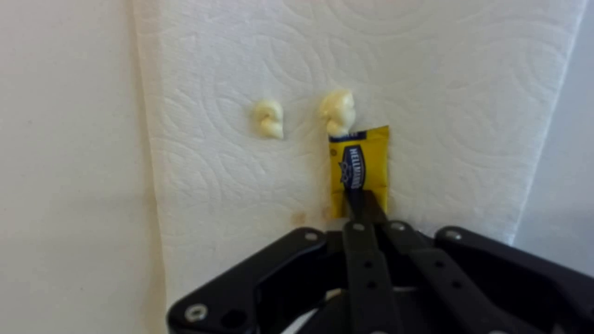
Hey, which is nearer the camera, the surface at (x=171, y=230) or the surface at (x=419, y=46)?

the surface at (x=419, y=46)

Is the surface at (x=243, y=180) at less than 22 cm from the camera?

yes

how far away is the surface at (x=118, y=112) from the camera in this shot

16.6 cm

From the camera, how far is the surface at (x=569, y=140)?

16.1 cm

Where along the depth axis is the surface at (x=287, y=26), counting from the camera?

14.7 cm

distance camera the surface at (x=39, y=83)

16.3 cm

